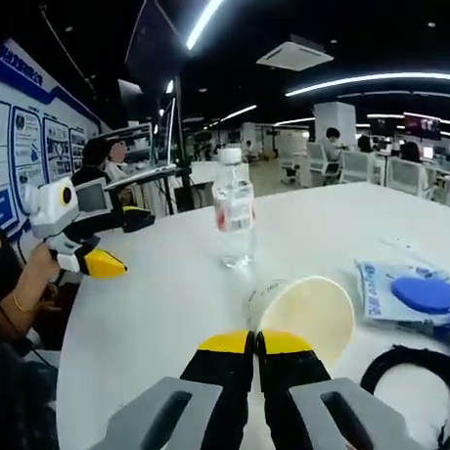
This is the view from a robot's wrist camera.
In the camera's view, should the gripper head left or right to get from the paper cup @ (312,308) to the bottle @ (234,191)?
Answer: left
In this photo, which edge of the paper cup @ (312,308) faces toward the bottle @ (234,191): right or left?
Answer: left
